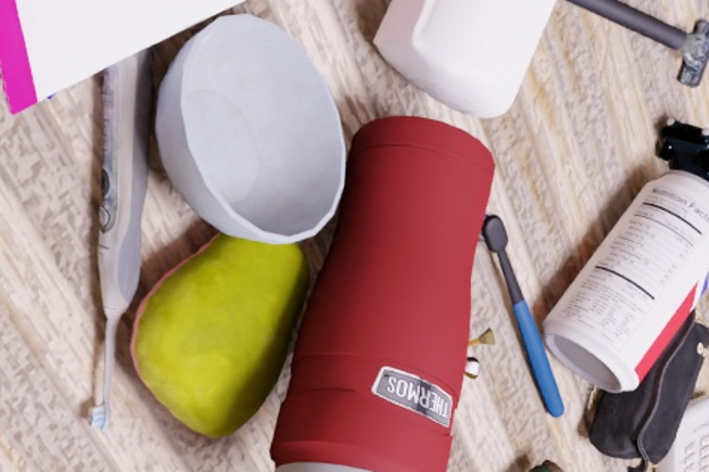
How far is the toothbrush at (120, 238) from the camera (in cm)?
63.5
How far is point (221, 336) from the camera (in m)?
0.645
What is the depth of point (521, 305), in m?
0.829
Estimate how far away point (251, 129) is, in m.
0.617
